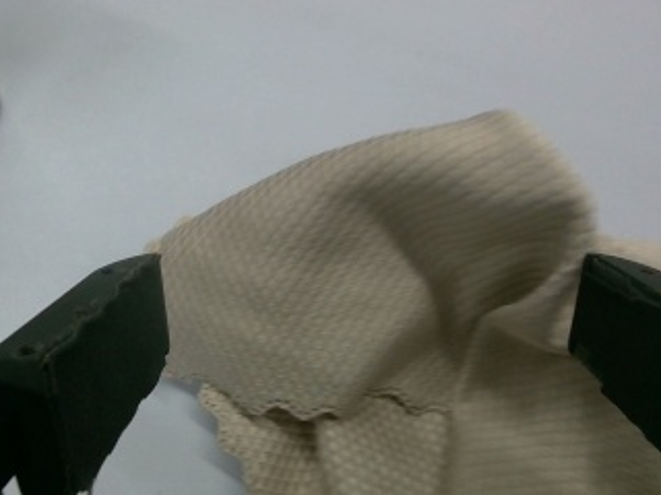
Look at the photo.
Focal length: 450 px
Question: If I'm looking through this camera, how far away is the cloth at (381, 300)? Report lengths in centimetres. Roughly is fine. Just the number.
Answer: 11

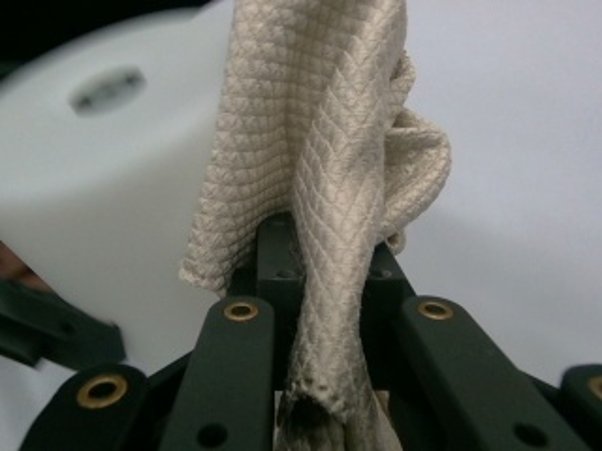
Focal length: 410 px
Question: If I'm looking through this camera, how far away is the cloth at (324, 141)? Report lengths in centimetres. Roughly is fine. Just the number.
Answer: 8

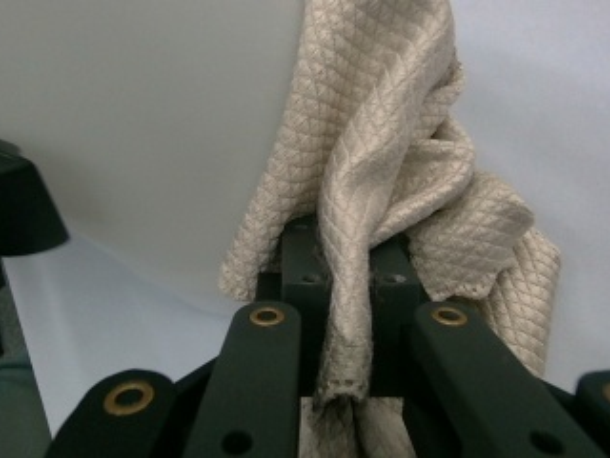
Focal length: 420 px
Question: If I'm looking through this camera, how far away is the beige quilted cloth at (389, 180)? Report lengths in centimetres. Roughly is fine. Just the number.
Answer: 9

